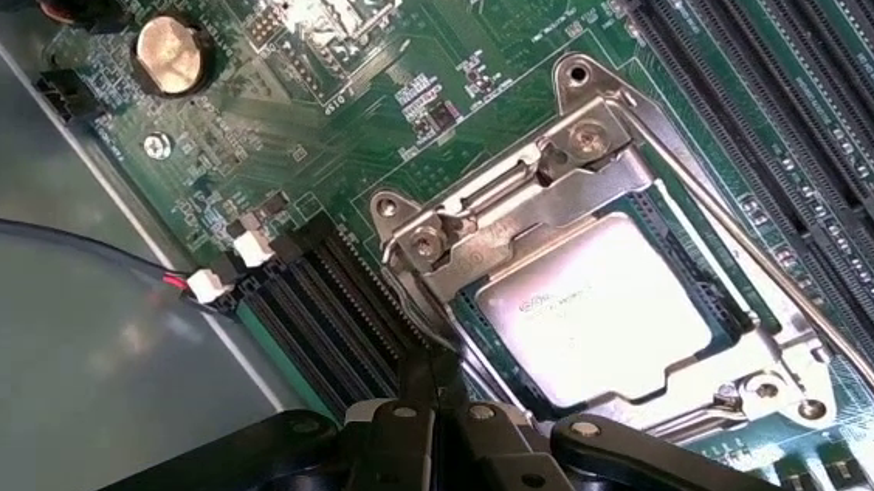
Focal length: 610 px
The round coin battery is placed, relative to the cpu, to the left in this shot.
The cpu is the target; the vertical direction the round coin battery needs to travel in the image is down.
